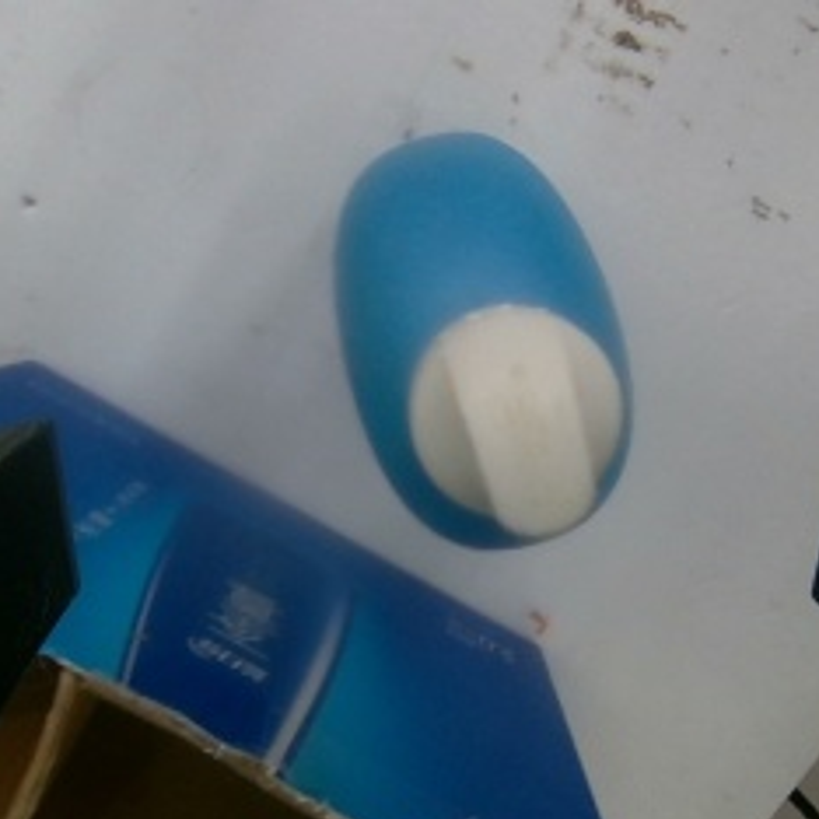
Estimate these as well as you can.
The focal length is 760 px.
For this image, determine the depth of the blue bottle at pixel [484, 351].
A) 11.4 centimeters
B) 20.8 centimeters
A
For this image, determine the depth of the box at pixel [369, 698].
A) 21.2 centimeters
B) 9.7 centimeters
A
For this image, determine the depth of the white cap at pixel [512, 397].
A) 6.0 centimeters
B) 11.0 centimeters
B
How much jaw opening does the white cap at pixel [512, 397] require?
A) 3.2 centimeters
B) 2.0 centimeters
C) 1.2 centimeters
A
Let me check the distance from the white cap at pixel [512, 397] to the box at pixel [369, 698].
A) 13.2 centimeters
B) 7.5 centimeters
A
